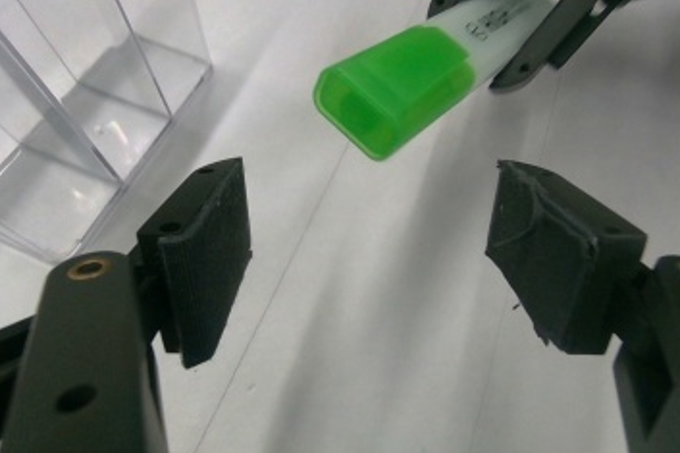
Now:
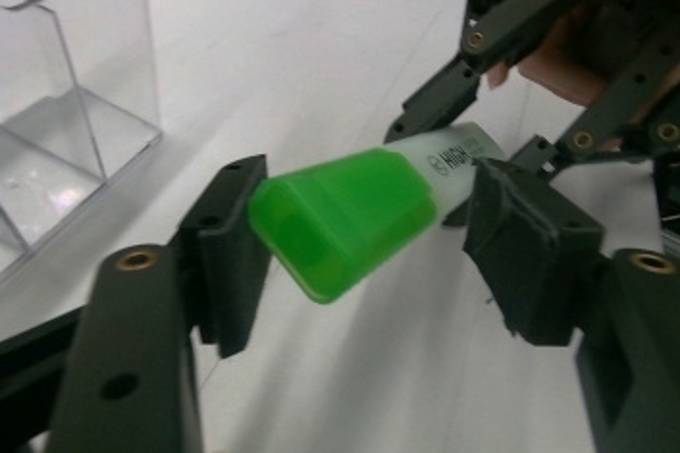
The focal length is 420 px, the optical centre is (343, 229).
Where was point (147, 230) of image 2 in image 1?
[213, 156]
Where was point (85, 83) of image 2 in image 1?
[138, 29]
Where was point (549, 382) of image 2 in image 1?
hidden
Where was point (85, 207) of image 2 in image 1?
[159, 143]
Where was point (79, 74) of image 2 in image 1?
[132, 20]
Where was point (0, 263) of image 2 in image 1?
[105, 197]
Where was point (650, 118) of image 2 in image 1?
moved
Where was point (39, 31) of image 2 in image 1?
out of view
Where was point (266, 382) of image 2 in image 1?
[332, 275]
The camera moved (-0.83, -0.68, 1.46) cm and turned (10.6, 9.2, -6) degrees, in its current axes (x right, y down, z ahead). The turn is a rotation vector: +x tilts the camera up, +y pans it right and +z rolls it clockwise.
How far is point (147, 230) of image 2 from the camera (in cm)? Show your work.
Match in image 1: (213, 156)
Lens distortion: small
Without the rotation = (213, 156) rotated by (-10.6, -9.2, 6) degrees = (143, 215)
Disparity in y = 215 − 230 = -15 px
Pixels from centre = 215 − 229 = -14 px
Depth = (focal length × move down − pixels from centre × move ahead) ÷ disparity = (420 × (-0.68) − (-14) × 1.46) ÷ (-15) = (-285.6 − (-20.44)) ÷ (-15) = -265.16 ÷ (-15) = 17.7 cm
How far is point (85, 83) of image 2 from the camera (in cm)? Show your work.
Match in image 1: (138, 29)
Lens distortion: small
Without the rotation = (138, 29) rotated by (-10.6, -9.2, 6) degrees = (86, 81)
Disparity in y = 81 − 83 = -2 px, too small to triangulate
Estimated depth ≈ 15.0 cm
